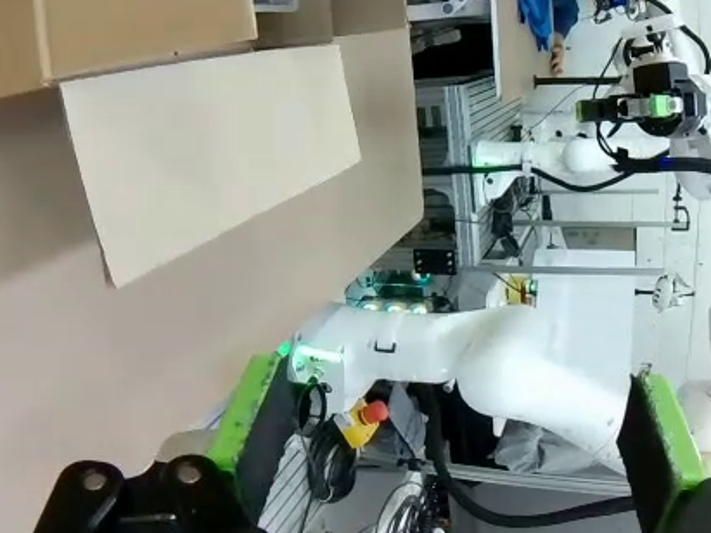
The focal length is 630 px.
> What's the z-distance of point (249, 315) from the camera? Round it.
0.68 meters
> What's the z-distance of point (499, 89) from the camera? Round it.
1.69 meters
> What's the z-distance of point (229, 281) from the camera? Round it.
0.64 meters
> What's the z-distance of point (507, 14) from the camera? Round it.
1.76 meters
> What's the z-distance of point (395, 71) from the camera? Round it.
0.99 meters
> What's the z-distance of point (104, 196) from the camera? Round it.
0.35 meters
